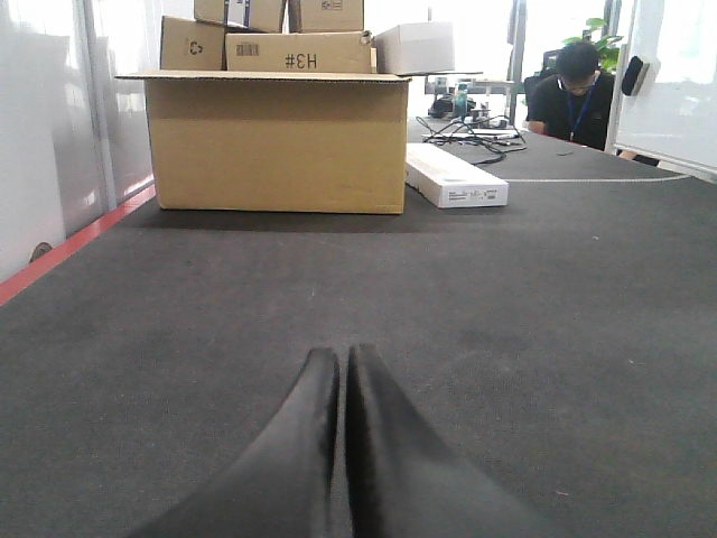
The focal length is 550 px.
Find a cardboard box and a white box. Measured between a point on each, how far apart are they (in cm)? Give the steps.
Cardboard box: pixel (244, 140), depth: about 95.3 cm
White box: pixel (417, 47), depth: about 84.8 cm
Gap across the image: about 30.8 cm
Depth gap = 95.3 - 84.8 = 10.5 cm
Straight-line distance = sqrt(gap across the image^2 + depth gap^2) = sqrt(30.8^2 + 10.5^2) = 32.5 cm
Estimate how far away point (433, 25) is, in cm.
83.8
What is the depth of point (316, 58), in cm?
94.5
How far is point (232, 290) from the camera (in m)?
0.656
